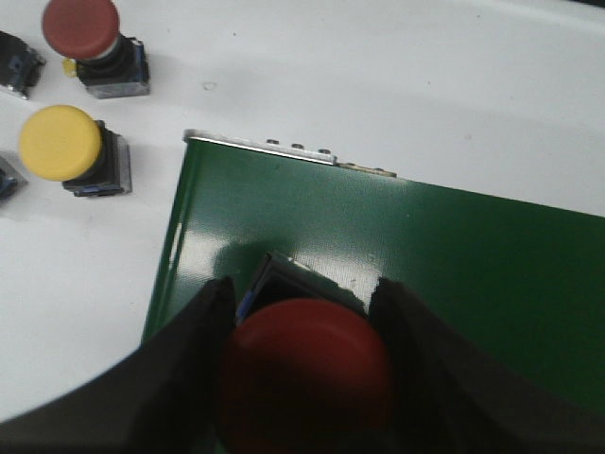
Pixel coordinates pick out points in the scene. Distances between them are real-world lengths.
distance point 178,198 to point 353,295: 0.10 m.
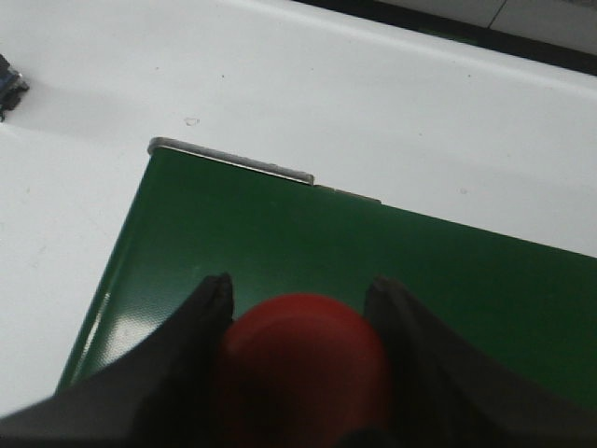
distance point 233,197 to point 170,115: 0.12 m.
